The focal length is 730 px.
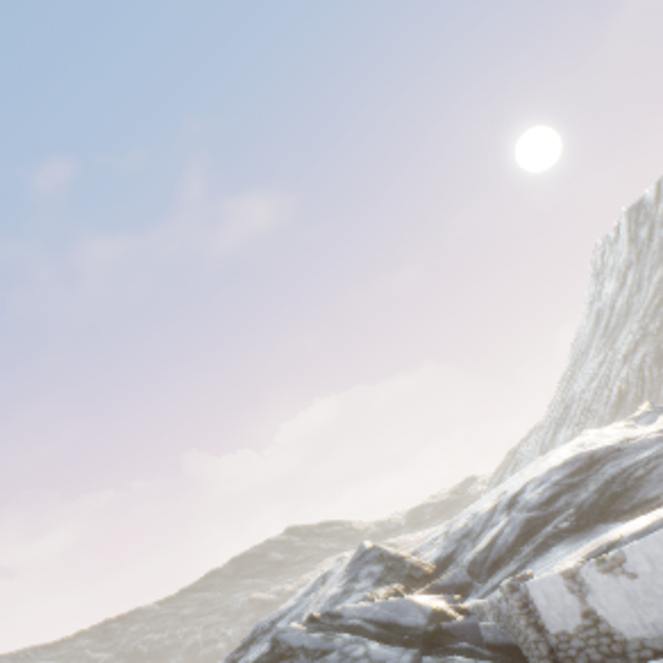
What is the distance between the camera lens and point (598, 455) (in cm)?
2990

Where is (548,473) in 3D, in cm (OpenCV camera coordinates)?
(852, 615, 3059)

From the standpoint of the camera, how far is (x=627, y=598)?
15.0 metres

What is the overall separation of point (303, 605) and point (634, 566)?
16160 millimetres

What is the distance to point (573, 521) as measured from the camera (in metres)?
26.9

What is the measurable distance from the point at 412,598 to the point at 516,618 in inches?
160

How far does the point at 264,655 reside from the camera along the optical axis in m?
21.0

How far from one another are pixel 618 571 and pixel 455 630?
5.91 metres

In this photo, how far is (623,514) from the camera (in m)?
26.3

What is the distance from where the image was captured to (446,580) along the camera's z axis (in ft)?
86.4

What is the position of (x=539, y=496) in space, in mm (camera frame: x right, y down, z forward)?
(7716, 6660, 28687)

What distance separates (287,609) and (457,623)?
429 inches

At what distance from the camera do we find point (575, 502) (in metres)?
27.6

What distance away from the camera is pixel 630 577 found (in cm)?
1488

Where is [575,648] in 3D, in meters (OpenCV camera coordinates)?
(5.38, 7.29, 16.42)

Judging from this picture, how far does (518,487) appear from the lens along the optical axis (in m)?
31.0
